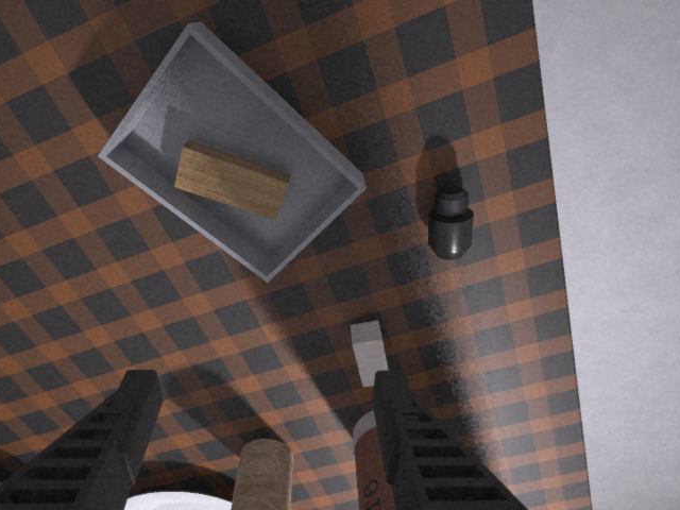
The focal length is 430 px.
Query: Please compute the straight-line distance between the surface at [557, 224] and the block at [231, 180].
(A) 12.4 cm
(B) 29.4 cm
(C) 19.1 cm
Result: (C) 19.1 cm
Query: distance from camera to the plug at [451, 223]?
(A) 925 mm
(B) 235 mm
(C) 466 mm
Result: (B) 235 mm
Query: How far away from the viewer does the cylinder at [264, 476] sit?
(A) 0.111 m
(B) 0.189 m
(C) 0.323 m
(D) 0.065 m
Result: (C) 0.323 m
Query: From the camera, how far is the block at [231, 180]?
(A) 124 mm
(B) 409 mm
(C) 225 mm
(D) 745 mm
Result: (C) 225 mm
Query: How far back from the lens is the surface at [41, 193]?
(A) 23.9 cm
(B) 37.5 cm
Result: (A) 23.9 cm
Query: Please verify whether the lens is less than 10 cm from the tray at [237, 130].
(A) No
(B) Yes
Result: (A) No
